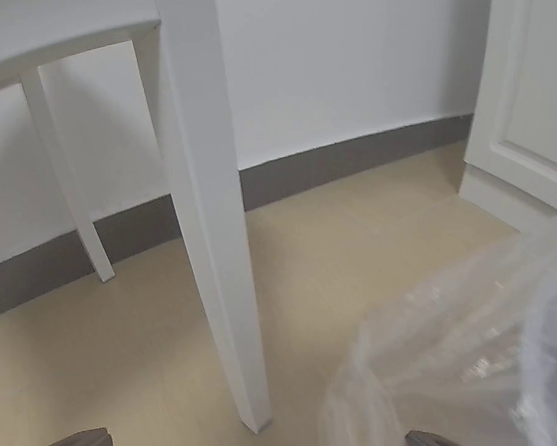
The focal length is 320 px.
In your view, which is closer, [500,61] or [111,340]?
[111,340]

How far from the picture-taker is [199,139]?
129mm

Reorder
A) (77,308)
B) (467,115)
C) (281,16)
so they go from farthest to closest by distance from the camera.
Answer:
(467,115), (281,16), (77,308)

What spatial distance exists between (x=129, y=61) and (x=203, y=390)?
1.532ft

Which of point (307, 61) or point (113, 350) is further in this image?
point (307, 61)

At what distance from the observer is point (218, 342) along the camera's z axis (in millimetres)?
214

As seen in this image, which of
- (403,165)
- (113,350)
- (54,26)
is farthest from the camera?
(403,165)

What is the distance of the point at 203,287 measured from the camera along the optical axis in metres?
0.182

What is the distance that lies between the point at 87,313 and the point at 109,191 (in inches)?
8.00

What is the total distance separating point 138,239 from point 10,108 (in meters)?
0.302

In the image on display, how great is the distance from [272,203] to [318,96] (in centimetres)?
23.9

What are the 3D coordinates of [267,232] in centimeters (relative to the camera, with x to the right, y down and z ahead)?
(-2.1, 1.7, 60.0)

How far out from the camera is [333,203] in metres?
0.678

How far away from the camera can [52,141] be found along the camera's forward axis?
36.6 centimetres

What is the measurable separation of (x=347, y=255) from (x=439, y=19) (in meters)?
0.658

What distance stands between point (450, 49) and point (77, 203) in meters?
0.939

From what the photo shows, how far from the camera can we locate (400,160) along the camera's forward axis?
850 mm

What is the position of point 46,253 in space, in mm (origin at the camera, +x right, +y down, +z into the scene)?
(-390, 38, 456)

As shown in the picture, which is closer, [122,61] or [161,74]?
[161,74]

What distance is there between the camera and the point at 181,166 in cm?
13.4

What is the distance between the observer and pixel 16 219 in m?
0.412

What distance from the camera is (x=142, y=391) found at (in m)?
0.330

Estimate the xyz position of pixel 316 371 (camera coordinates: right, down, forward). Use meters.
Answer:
(0.047, 0.175, 0.352)
